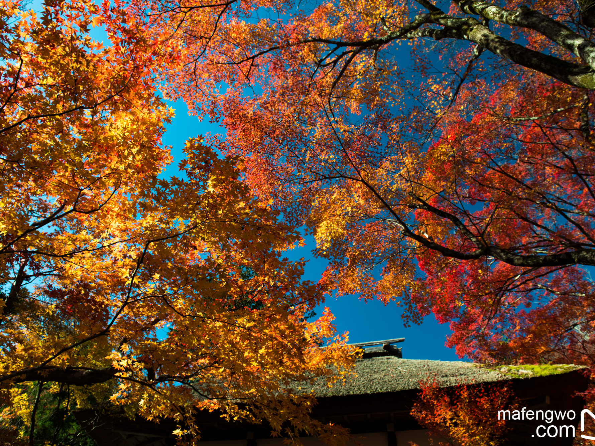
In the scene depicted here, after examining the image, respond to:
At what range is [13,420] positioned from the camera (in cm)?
1150

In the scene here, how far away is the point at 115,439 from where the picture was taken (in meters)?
6.70

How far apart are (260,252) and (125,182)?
2.40 meters

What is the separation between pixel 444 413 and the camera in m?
5.19

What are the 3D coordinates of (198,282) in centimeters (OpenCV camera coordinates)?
(-141, 85, 374)

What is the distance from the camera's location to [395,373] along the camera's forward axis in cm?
701

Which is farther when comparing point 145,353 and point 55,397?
point 55,397

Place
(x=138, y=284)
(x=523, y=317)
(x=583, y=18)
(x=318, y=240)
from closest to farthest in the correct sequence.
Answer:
1. (x=583, y=18)
2. (x=138, y=284)
3. (x=318, y=240)
4. (x=523, y=317)

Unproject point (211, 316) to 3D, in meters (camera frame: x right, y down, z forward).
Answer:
(-1.32, 1.44, 4.08)

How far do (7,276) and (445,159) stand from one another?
1146 cm

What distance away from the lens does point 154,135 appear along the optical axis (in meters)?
4.38

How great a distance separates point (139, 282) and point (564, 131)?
11.6 metres

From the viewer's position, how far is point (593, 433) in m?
6.90

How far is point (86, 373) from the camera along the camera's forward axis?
4.30 m

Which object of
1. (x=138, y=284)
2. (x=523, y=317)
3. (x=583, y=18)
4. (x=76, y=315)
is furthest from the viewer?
(x=523, y=317)

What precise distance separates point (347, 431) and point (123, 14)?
27.2ft

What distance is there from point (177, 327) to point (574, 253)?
19.8 ft

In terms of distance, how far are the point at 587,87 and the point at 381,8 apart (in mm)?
5539

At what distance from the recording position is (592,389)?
21.1ft

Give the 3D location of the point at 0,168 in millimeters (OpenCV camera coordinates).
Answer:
(-4327, -784, 3734)

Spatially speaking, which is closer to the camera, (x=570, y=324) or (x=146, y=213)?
(x=146, y=213)

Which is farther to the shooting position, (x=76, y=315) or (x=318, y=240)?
(x=318, y=240)

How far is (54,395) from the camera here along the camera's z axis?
11.4m
